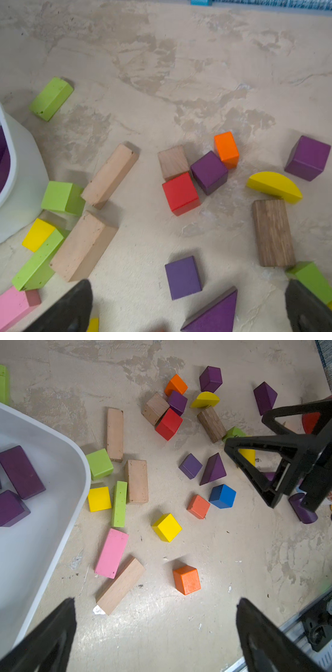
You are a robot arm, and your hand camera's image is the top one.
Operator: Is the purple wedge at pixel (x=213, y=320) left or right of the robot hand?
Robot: right
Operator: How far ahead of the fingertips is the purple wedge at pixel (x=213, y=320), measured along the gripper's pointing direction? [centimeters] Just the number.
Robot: 4.1
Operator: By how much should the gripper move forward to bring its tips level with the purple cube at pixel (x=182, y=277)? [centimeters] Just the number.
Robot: 7.3
